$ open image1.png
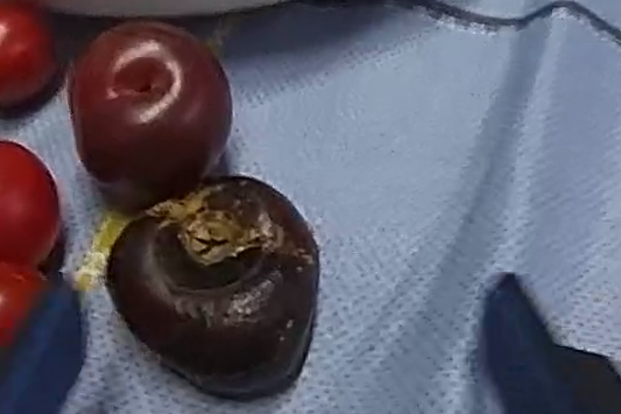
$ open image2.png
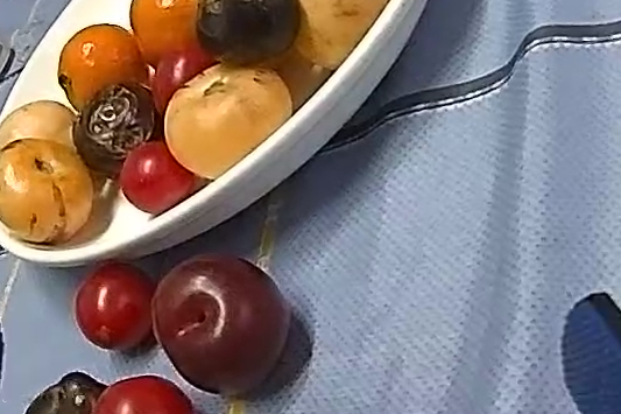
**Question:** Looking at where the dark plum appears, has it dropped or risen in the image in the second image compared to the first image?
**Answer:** dropped

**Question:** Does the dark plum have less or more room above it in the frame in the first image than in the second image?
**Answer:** less

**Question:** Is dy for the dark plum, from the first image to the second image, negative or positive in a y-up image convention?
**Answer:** negative

